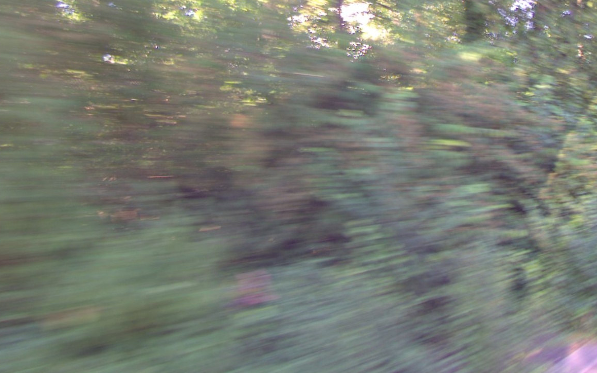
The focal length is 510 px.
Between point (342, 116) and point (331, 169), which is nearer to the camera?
point (331, 169)

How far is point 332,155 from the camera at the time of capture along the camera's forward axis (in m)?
3.39

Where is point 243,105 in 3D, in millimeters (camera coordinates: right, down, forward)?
(-452, -645, 4228)

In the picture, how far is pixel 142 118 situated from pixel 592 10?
1075 centimetres

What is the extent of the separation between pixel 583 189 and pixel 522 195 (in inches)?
20.7

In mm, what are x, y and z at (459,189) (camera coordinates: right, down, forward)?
(1163, 22, 3629)

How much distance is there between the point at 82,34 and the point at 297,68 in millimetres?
1335

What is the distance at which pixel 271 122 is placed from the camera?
3.88 m

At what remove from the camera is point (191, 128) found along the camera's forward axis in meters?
3.78

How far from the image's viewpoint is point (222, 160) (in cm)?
333

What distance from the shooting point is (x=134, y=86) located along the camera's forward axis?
363cm

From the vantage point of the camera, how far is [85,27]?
3.35m

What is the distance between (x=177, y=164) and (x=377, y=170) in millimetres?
1379

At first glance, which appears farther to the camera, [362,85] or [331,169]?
[362,85]

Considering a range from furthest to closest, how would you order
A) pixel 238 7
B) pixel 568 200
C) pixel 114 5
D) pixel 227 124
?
pixel 568 200, pixel 227 124, pixel 114 5, pixel 238 7

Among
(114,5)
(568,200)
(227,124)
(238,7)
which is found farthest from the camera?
(568,200)

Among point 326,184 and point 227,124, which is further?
point 227,124

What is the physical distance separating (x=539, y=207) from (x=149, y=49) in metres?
3.72

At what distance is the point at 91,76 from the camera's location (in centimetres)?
365

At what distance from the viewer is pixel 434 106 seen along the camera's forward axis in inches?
169

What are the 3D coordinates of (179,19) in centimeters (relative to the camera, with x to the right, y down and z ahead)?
(-86, -116, 368)

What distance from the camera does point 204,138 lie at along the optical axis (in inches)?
139

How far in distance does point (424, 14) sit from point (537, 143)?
1.90m
